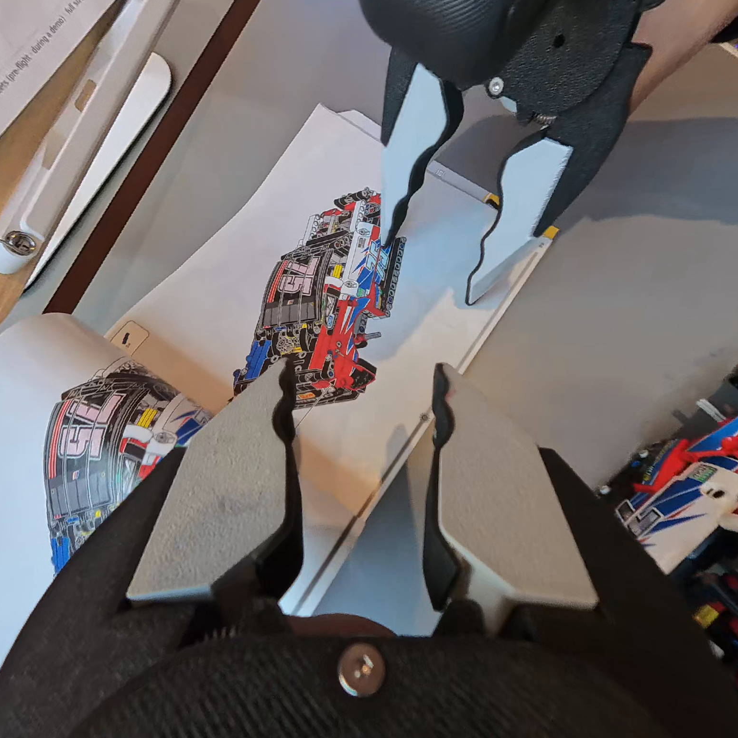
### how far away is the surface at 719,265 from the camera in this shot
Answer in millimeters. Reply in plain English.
Looking through the camera, the surface at 719,265 is about 258 millimeters away.

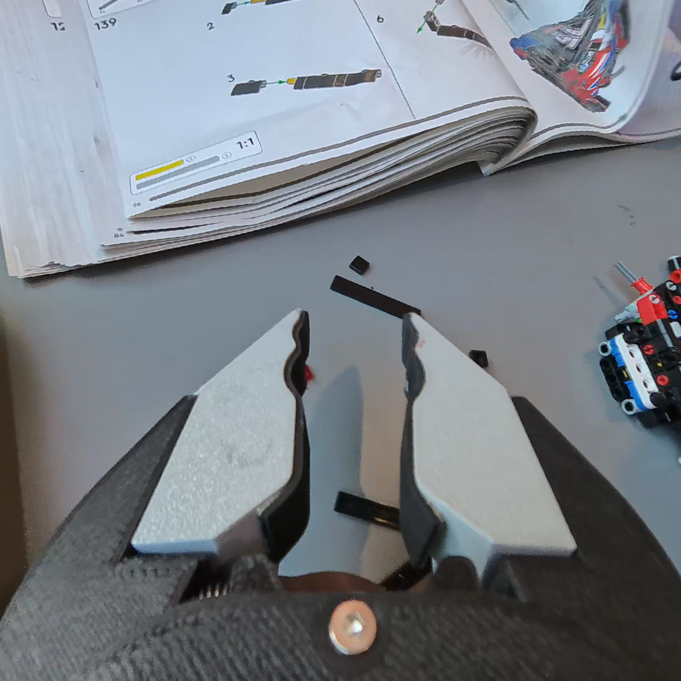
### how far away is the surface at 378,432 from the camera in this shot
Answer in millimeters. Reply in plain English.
Looking through the camera, the surface at 378,432 is about 178 millimeters away.

